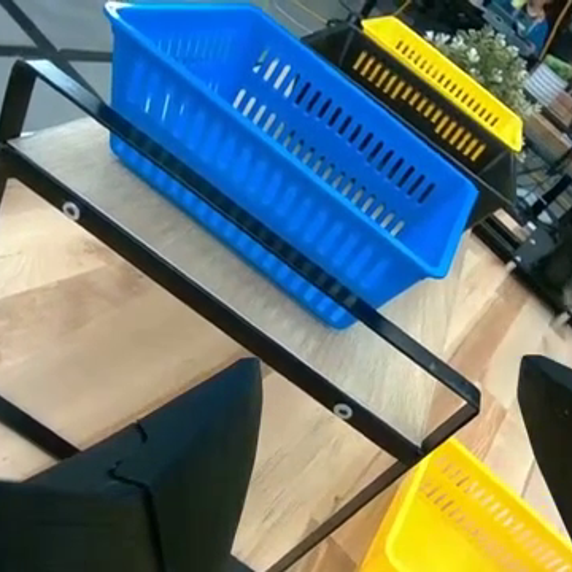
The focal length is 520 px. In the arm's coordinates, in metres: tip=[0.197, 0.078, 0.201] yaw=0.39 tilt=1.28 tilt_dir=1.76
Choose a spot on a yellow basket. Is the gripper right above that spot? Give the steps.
Yellow basket: at (459, 526)
Going straight down, the gripper lands: below the picture
Error right in the picture ≈ 0.222 m
Error up in the picture ≈ 0.106 m
Picture right, in the arm's axes = (cos(yaw), sin(yaw)) = (cos(0.39), sin(0.39)) = (0.925, 0.380)
Picture up, in the arm's axes = (-sin(yaw), cos(yaw)) = (-0.380, 0.925)
Move = error right · picture right + error up · picture up = 0.222 · (0.925, 0.380) + 0.106 · (-0.380, 0.925) = (0.165, 0.182) m
New position = tip + move = (0.197, 0.078) + (0.165, 0.182) = (0.362, 0.260) m
Length of the move = √(0.165² + 0.182²) = 0.246 m
Lined up (within 0.02 m)? 0.246 ≥ 0.02, so no
